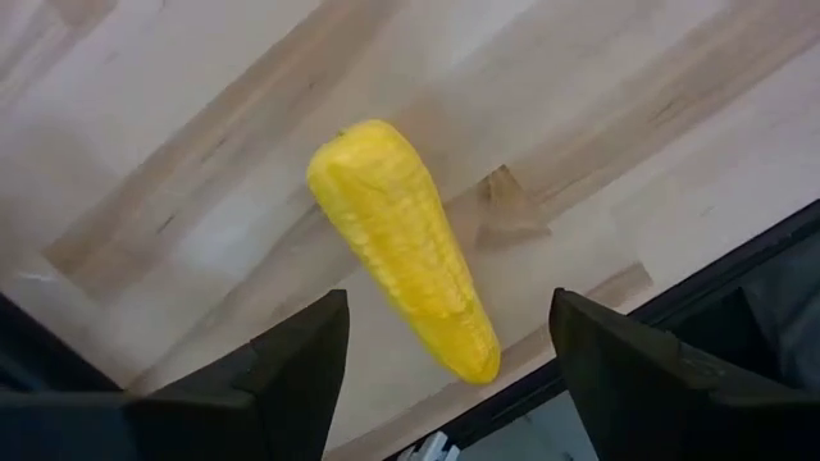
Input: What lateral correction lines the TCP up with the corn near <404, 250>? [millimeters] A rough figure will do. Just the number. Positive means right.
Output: -13
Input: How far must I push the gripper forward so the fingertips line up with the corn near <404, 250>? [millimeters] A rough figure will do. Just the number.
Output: 35
